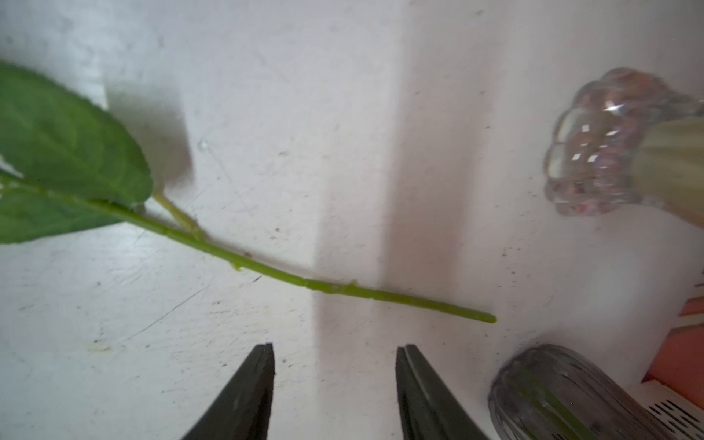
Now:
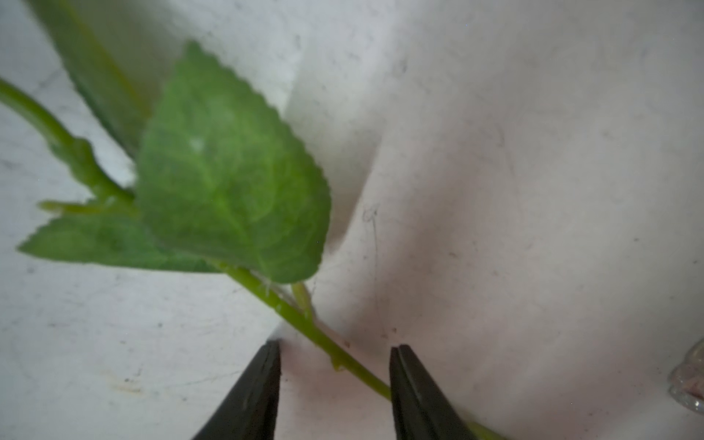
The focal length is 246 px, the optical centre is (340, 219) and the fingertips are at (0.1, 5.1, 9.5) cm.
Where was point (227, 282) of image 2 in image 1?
[129, 231]
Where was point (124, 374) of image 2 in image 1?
[91, 336]
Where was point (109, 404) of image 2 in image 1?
[92, 369]
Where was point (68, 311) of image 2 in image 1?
[28, 293]
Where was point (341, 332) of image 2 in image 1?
[236, 245]
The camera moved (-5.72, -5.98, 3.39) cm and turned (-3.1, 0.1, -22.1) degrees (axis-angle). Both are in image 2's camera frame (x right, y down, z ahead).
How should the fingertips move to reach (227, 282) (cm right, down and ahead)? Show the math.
Match in image 1: (129, 231)
Lens distortion: small
Corrected for the turn = (129, 231) rotated by (3.1, -0.1, 22.1) degrees = (140, 137)
Parallax in y = 137 − 282 = -145 px
Pixels from centre = 137 − 219 = -82 px
Depth = (focal length × move down − pixels from centre × move ahead) / parallax = (246 × (-5.98) − (-82) × 3.39) / (-145) = (-1471.08 − (-277.98)) / (-145) = -1193.1 / (-145) = 8.2 cm
Right of the camera = (x − centre x) × depth / focal length = (227 − 340) × 8.2 / 246 = -3.8 cm
Down from the camera = (y − centre y) × depth / focal length = (282 − 219) × 8.2 / 246 = 2.1 cm
Offset = (right, down, depth) − fingertips = (-3.8, 2.1, 8.2) − (0.1, 5.1, 9.5) = (-3.9, -3.0, -1.3) cm
Between the fingers? no
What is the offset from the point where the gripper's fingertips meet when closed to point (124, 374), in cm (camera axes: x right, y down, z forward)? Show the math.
Match in image 1: (91, 336)
Lens distortion: small
Corrected for the turn = (91, 336) rotated by (3.1, -0.1, 22.1) degrees = (70, 221)
Parallax in y = 221 − 374 = -153 px
Pixels from centre = 221 − 219 = 2 px
Depth = (focal length × move down − pixels from centre × move ahead) / parallax = (246 × (-5.98) − 2 × 3.39) / (-153) = (-1471.08 − 6.78) / (-153) = -1477.86 / (-153) = 9.7 cm
Right of the camera ≈ -8.5 cm
Down from the camera ≈ 5.7 cm
Offset = (right, down, depth) − fingertips = (-8.5, 5.7, 9.7) − (0.1, 5.1, 9.5) = (-8.6, 0.6, 0.2) cm
Between the fingers? no
